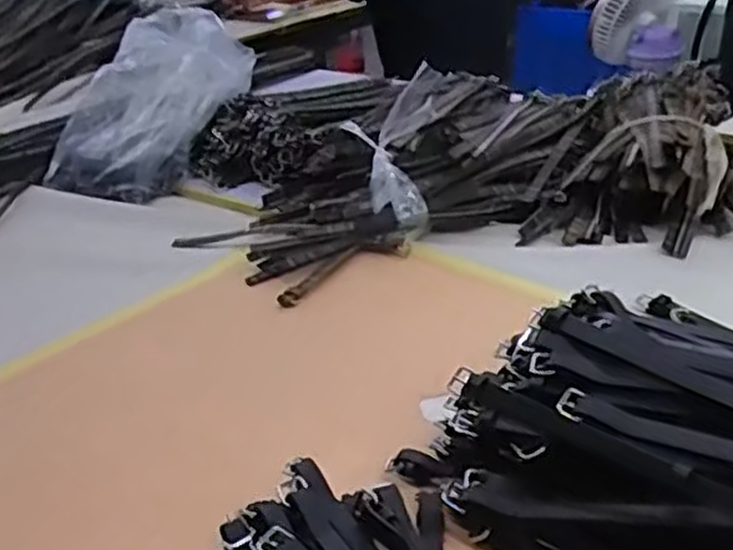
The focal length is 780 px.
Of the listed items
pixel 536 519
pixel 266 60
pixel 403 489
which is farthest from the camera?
pixel 266 60

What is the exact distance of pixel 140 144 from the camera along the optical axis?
127.8 cm

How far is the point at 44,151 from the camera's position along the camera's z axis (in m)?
1.376

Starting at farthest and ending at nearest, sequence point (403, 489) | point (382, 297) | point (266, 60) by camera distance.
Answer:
point (266, 60)
point (382, 297)
point (403, 489)

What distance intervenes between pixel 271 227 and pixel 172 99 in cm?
42.0

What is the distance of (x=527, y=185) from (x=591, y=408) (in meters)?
0.570

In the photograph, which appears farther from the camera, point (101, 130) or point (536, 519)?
point (101, 130)

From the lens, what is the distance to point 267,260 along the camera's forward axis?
3.204ft

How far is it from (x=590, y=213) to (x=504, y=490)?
56.6 centimetres

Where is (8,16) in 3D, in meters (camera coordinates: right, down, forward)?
(-1.094, -0.788, 2.345)

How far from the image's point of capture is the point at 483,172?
3.489 feet

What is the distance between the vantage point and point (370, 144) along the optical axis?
3.736 feet

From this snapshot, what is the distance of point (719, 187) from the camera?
96.6cm

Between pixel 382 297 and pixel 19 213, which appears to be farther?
pixel 19 213

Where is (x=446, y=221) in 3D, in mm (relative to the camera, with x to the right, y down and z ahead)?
(104, -70, 1030)

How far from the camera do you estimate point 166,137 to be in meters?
1.280

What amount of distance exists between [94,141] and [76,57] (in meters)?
1.076

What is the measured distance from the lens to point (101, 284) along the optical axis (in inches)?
52.58

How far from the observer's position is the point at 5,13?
2.363 meters

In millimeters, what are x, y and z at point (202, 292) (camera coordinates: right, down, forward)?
(-187, 20, 878)

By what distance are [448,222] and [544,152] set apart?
0.196 metres

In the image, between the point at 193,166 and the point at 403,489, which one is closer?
the point at 403,489

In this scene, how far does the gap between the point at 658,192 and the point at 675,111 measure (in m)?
0.265
